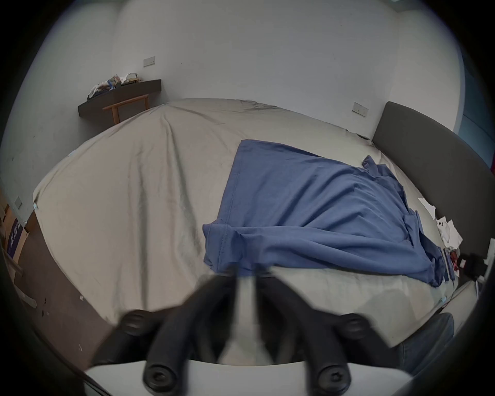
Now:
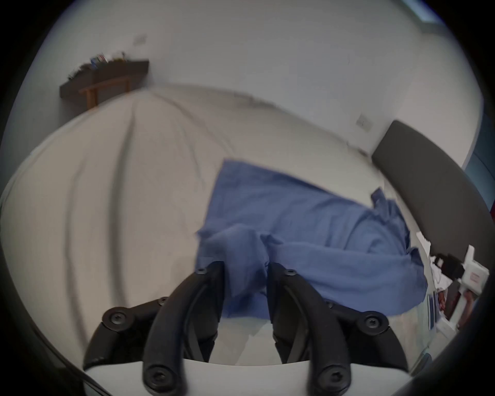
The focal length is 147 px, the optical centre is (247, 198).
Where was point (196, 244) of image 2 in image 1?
[230, 173]
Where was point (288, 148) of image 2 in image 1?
[286, 133]
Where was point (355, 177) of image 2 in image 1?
[348, 151]
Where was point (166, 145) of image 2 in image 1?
[201, 135]
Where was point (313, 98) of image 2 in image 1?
[308, 95]
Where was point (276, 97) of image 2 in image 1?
[276, 99]
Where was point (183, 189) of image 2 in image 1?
[219, 153]
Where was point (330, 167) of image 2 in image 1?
[322, 144]
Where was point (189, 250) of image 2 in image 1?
[226, 176]
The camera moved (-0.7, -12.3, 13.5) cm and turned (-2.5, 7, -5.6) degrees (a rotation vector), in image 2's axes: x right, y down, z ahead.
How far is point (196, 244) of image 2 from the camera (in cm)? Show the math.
Match in image 1: (230, 173)
Lens distortion: small
Corrected for the turn = (230, 173) rotated by (2.5, -7, 5.6) degrees = (214, 163)
Disparity in y = 163 - 244 = -81 px
Pixels from centre = 163 - 198 = -35 px
Depth = (focal length * move down - pixels from centre * move ahead) / disparity = (147 * (-12.3) - (-35) * 13.5) / (-81) = (-1808.1 - (-472.5)) / (-81) = -1335.6 / (-81) = 16.5 cm
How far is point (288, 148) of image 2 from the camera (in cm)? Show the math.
Match in image 1: (286, 133)
Lens distortion: too large to triangulate
Depth by eye ~ 42.3 cm
